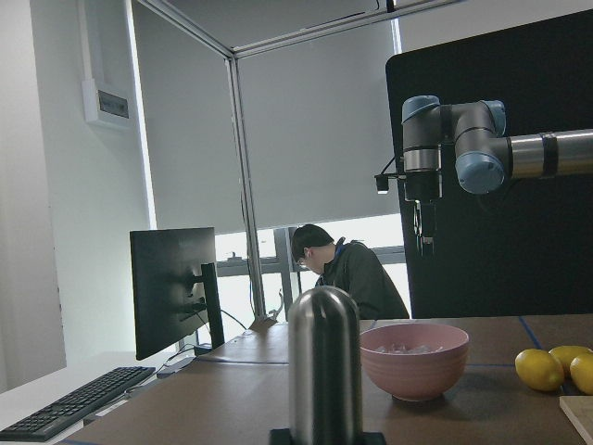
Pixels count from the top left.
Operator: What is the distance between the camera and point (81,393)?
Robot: The camera is 1.2 m from point (81,393).
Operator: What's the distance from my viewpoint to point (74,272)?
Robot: About 2.4 m.
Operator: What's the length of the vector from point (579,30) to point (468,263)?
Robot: Around 1.3 m.
